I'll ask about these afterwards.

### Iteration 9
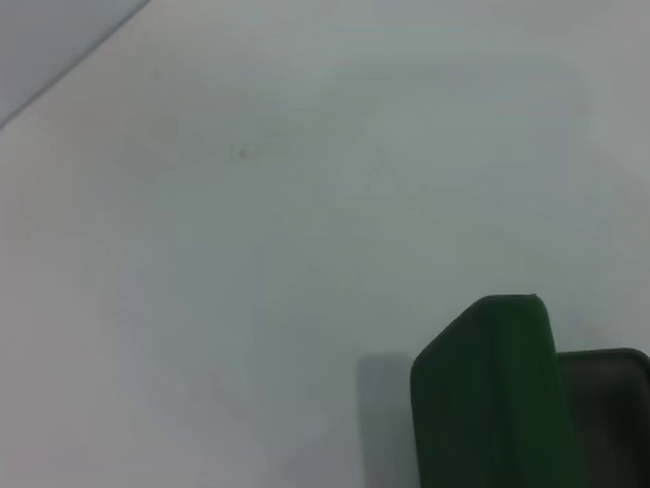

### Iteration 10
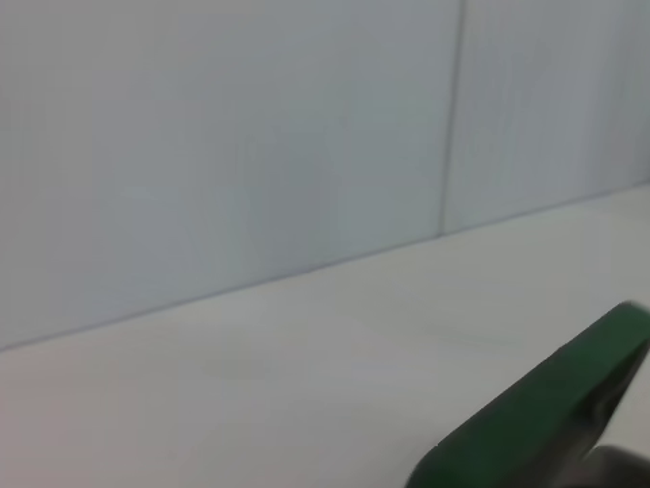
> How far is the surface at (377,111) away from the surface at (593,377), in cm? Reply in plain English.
Roughly 32.6 centimetres in a straight line.
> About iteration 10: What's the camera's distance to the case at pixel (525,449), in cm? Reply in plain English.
Maybe 20.8 centimetres.
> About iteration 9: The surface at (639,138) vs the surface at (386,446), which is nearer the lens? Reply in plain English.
The surface at (386,446), by the look of it.
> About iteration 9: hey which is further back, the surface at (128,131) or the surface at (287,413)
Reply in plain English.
That's the surface at (128,131).
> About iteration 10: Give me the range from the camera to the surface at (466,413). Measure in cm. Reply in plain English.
Approximately 38.3 centimetres.
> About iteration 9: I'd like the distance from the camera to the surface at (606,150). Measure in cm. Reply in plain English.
31.6 centimetres.
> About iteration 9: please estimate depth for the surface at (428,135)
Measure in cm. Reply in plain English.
I'd say 32.1 centimetres.
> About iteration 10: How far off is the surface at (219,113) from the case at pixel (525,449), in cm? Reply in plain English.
Around 30.1 centimetres.
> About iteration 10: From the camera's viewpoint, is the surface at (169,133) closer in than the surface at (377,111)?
Yes.
